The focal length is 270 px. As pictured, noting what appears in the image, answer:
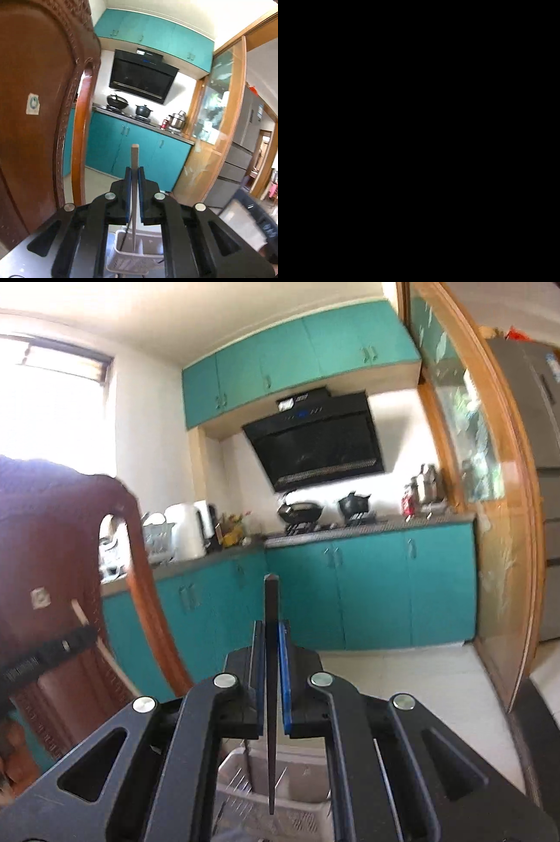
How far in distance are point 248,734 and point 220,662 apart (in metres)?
1.152

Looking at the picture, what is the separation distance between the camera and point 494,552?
95.3 cm

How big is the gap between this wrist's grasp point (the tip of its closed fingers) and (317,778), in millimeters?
251

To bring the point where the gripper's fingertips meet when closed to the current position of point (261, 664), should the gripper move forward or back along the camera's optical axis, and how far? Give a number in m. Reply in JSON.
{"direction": "back", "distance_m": 0.039}

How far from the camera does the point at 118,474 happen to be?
1248 millimetres

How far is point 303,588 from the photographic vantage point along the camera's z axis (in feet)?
5.232

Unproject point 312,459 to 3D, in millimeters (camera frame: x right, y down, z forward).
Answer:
(231, -729, 1792)

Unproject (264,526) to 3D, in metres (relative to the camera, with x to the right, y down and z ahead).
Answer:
(-0.124, -0.286, 2.153)

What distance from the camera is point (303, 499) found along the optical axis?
6.556 ft

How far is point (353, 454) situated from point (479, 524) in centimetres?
97.0

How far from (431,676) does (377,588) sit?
0.586m

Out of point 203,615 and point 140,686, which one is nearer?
point 140,686

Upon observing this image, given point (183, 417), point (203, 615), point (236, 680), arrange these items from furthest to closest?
point (183, 417) > point (203, 615) > point (236, 680)

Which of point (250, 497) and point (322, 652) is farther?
point (250, 497)

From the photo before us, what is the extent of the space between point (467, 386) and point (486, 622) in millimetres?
1179

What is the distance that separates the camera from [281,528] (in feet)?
6.888

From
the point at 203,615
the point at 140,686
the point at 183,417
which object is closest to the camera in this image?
the point at 140,686

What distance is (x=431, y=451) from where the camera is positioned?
5.235 feet

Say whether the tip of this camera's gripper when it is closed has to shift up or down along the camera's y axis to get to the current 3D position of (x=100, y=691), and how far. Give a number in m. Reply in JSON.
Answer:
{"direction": "down", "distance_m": 0.134}

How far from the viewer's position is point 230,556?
4.253 ft

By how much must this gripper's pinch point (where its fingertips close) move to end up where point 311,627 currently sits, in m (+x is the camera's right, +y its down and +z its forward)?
(0.198, 0.371, 1.493)

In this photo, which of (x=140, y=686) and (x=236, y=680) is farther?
(x=140, y=686)

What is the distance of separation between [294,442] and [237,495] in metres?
0.721

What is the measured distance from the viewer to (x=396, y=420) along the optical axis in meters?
1.657

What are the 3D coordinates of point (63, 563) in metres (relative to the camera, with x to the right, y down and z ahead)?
(-0.285, 0.003, 0.263)

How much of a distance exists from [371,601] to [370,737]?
4.929ft

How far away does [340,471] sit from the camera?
70.89 inches
